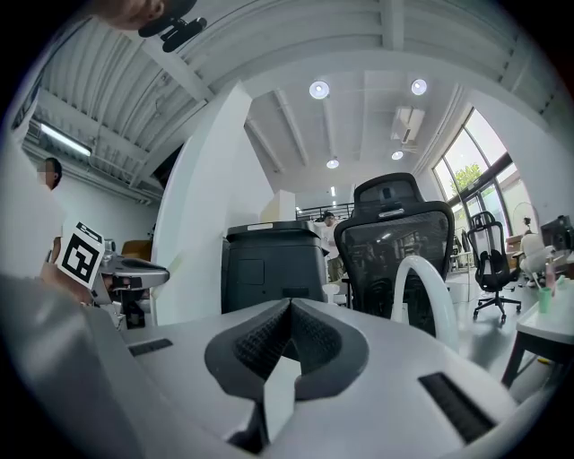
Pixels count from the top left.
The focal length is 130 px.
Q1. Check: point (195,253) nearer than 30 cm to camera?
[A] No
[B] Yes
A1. [A]

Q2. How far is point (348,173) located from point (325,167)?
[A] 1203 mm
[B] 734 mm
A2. [A]

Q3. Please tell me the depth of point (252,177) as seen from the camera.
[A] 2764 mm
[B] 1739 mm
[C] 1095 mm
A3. [A]

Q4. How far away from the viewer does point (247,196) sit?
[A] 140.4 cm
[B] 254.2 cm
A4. [B]

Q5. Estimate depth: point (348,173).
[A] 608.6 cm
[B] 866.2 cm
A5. [A]

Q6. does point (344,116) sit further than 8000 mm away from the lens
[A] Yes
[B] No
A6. [B]

